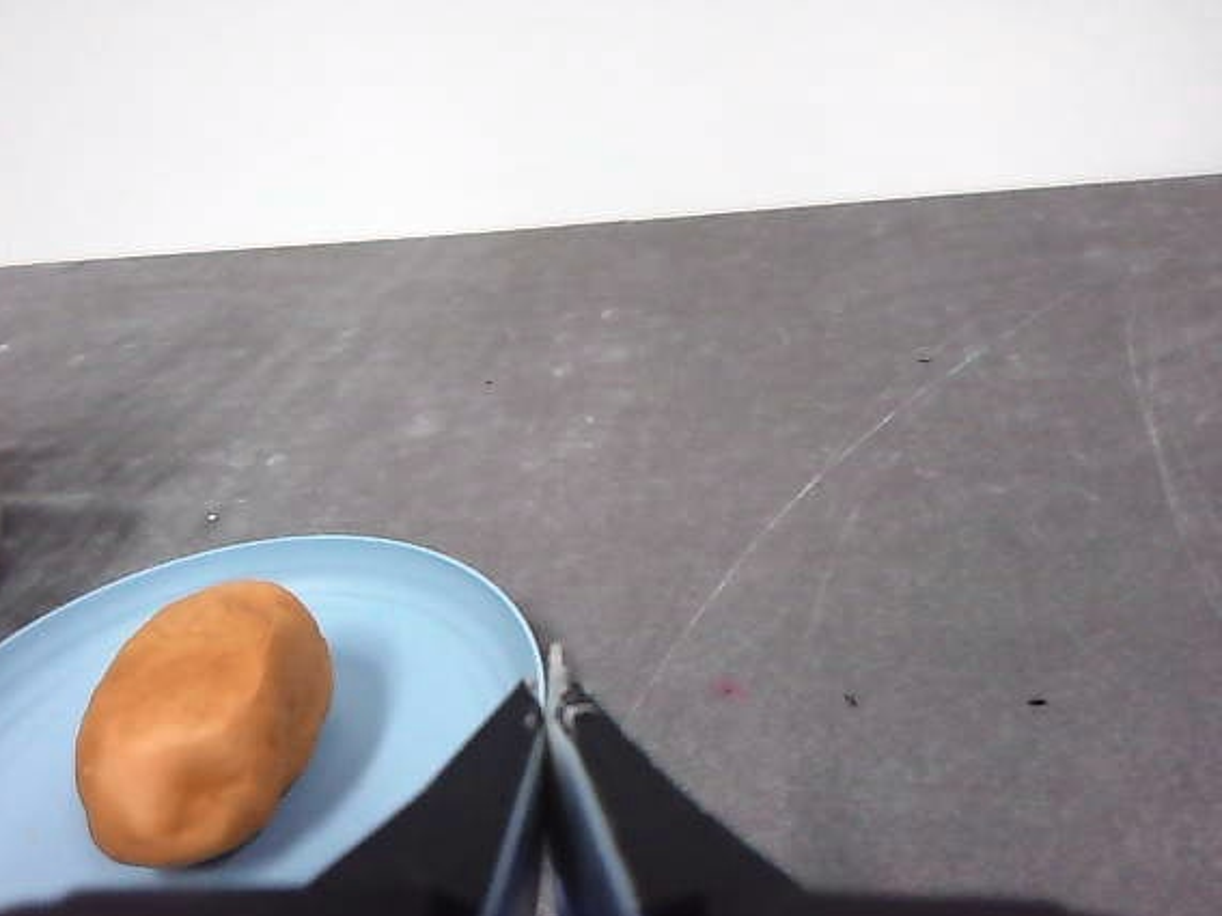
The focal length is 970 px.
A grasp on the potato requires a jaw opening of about six centimetres.
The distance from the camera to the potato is twenty-four centimetres.
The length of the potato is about eight centimetres.
